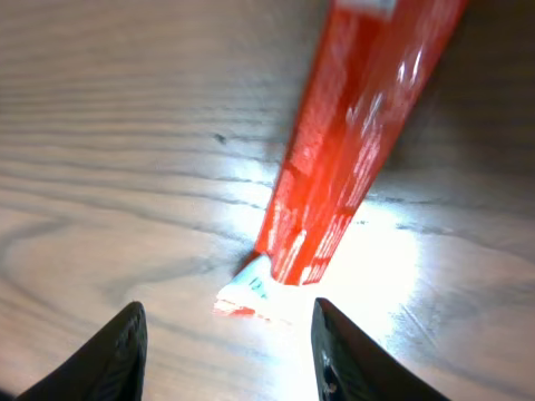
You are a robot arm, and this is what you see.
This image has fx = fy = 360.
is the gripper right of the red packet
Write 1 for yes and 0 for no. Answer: 0
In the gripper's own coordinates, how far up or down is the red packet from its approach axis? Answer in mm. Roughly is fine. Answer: up by 71
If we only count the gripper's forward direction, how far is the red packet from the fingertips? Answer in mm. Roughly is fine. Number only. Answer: 19
